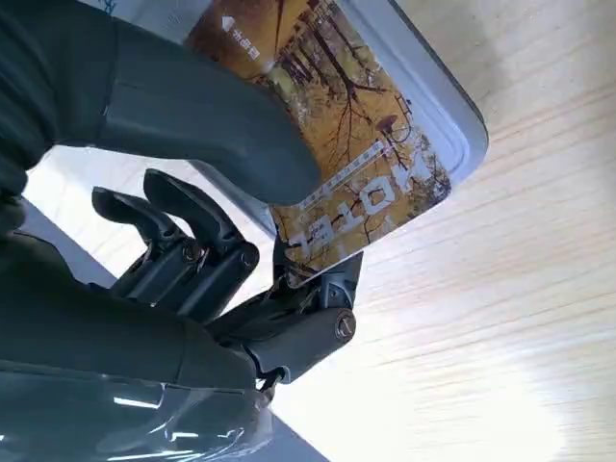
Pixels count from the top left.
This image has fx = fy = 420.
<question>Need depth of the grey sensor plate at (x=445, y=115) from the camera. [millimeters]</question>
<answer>It's about 130 millimeters away.</answer>
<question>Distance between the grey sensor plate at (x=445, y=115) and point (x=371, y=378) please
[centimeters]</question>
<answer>roughly 18.6 centimeters</answer>
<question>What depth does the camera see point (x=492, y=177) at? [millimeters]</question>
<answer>Roughly 165 millimeters from the viewpoint.</answer>
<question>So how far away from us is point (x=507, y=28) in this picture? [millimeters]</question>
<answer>It's 133 millimeters away.</answer>
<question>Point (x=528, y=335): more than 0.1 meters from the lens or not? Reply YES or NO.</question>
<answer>YES</answer>
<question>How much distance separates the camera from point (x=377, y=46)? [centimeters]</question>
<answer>Roughly 12.6 centimeters from the viewpoint.</answer>
